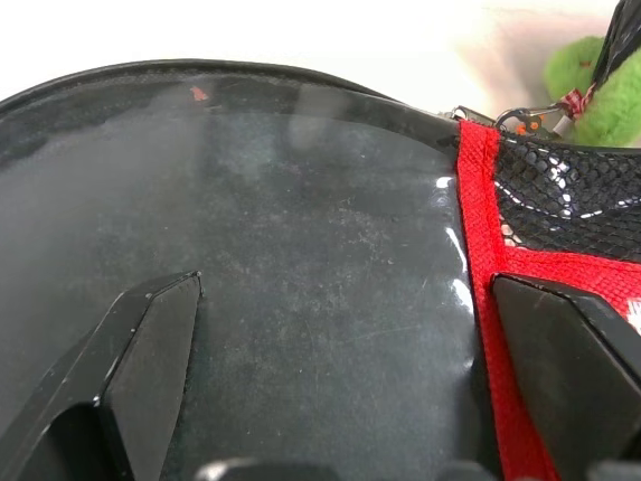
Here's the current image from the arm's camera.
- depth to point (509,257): 11.2 centimetres
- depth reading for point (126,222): 11.7 centimetres
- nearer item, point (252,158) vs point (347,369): Point (347,369)
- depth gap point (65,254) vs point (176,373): 2.8 centimetres
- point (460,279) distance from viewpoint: 11.0 centimetres
